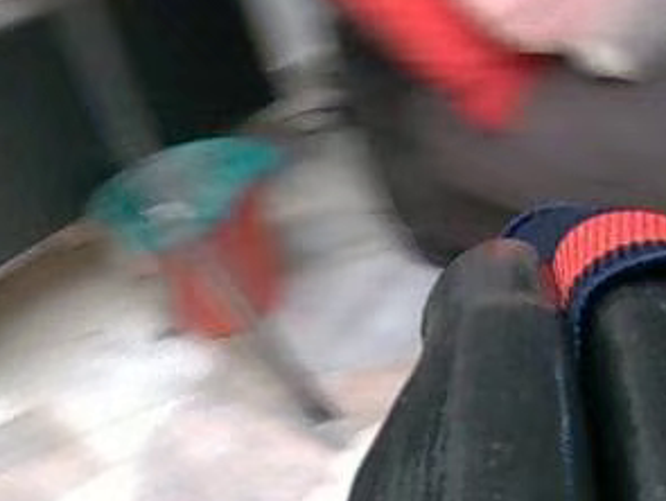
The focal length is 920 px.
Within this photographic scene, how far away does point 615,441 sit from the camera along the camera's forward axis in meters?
0.060

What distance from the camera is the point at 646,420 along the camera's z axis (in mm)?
59

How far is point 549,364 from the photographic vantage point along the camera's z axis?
0.063 m

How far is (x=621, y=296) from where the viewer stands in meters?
0.070

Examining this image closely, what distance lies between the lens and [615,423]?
6.1 centimetres

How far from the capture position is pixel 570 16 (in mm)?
991
